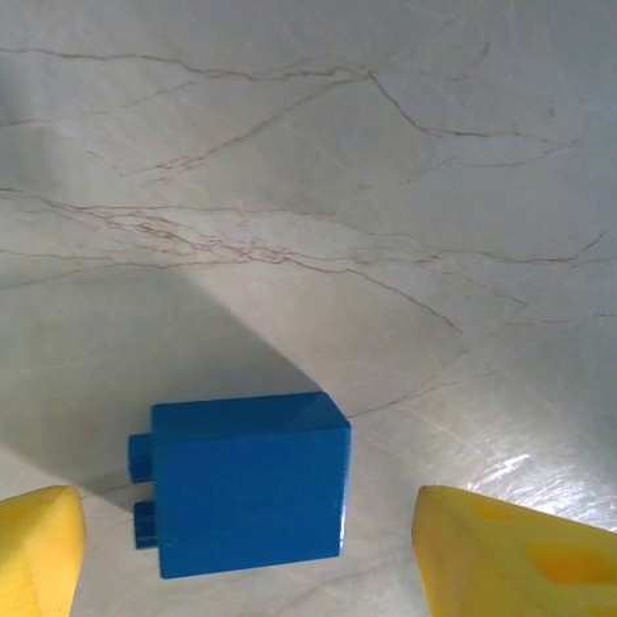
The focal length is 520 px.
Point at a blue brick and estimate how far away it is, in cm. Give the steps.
Position in the image: (245, 481)
Edge pixels: (153, 492), (347, 477)
Apparent size = √((347 − 153)² + (492 − 477)²) = 195 px
Physical size ≈ 3.8 cm
Depth = focal length × physical size ÷ apparent size = 520 × 3.8 ÷ 195 = 10.1 cm
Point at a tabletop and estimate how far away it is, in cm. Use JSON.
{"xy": [226, 158], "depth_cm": 9.6}
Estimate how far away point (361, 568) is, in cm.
13.1
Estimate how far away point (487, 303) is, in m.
0.115
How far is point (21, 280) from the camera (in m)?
0.095
